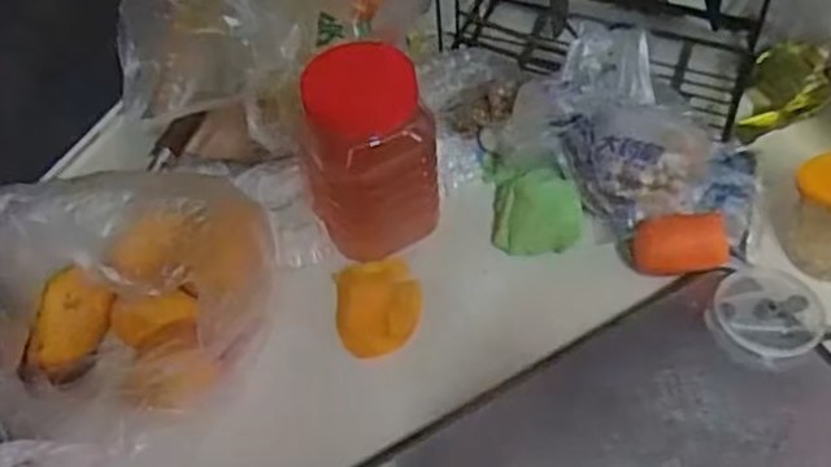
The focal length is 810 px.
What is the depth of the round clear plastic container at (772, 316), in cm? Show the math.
Opposite edges: (705, 315), (826, 316)
True size ≈ 9.5 cm
Size in pixels = √((826 − 705)² + (316 − 315)²) = 121 px
Depth = focal length × true size / size in pixels = 810 × 9.5 / 121 = 63.6 cm
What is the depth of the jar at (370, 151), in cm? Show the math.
Opposite edges: (361, 40), (373, 260)
True size ≈ 18.7 cm
Size in pixels = √((373 − 361)² + (260 − 40)²) = 220 px
Depth = focal length × true size / size in pixels = 810 × 18.7 / 220 = 68.8 cm
